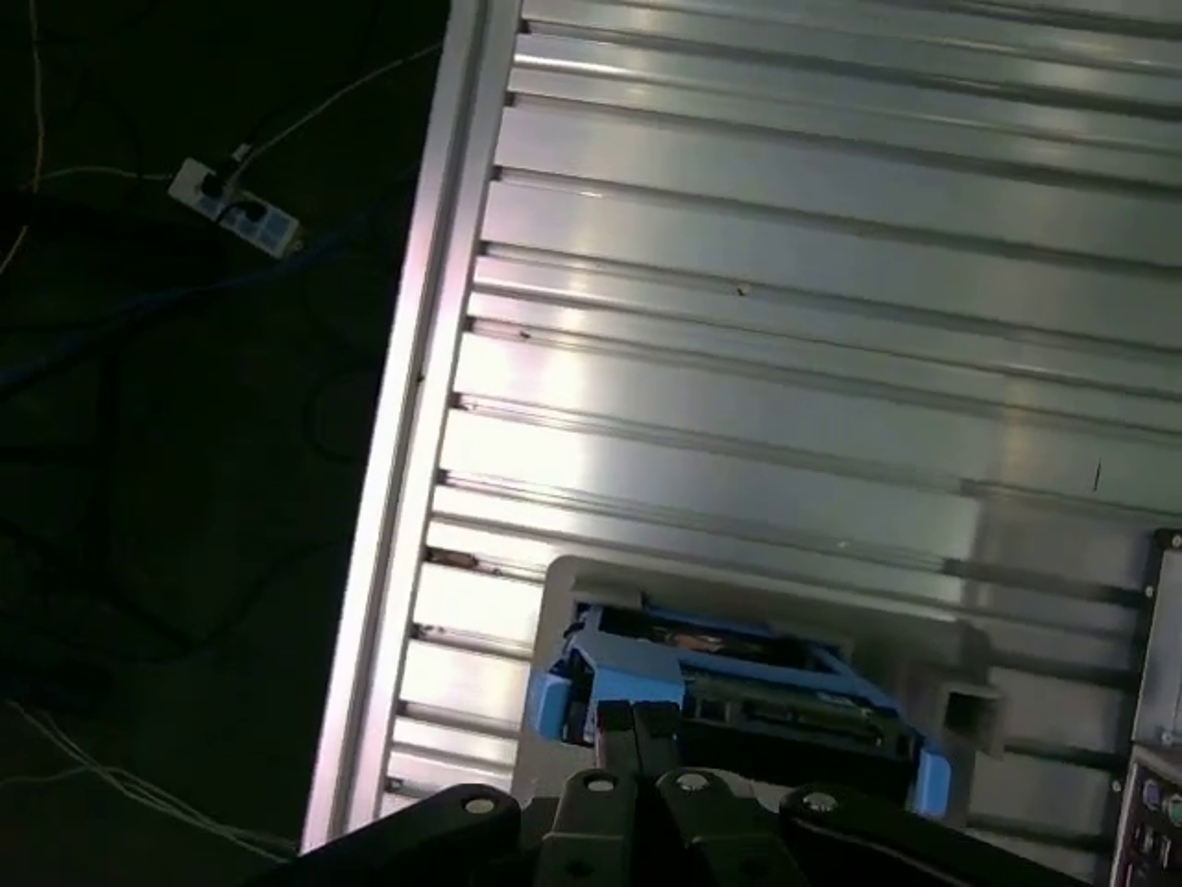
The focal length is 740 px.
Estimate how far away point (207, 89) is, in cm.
126.6
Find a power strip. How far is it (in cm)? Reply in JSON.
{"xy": [272, 231], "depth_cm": 123.5}
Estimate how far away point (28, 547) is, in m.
1.27
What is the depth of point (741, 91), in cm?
37.1
